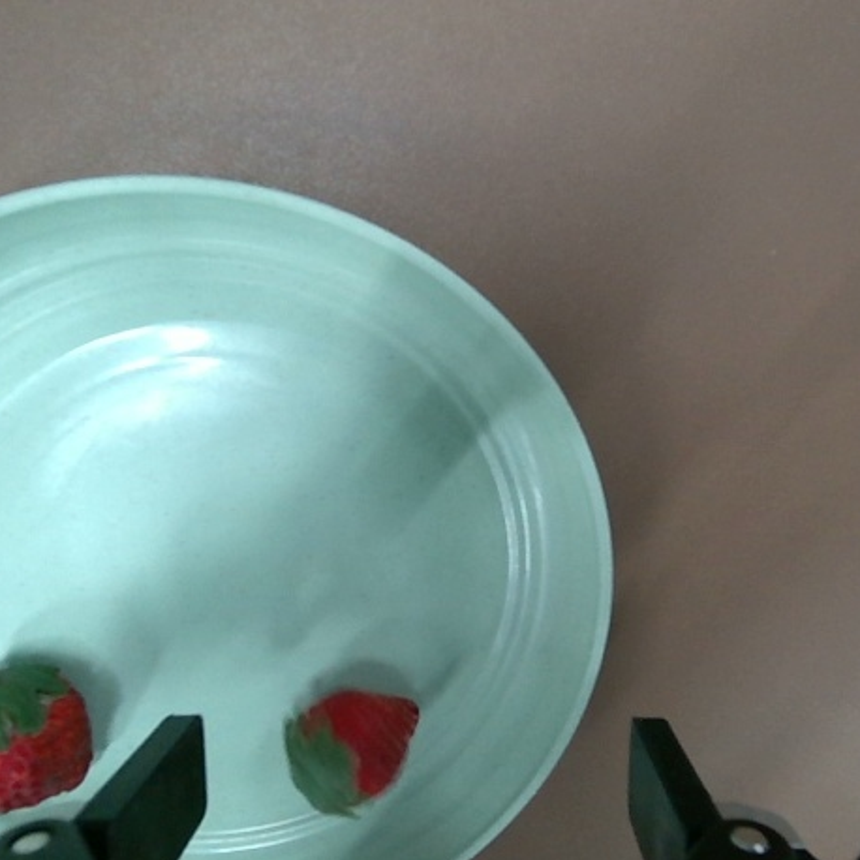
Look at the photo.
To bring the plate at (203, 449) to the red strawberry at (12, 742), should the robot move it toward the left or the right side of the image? Left.
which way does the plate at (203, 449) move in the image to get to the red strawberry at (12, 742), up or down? Down.
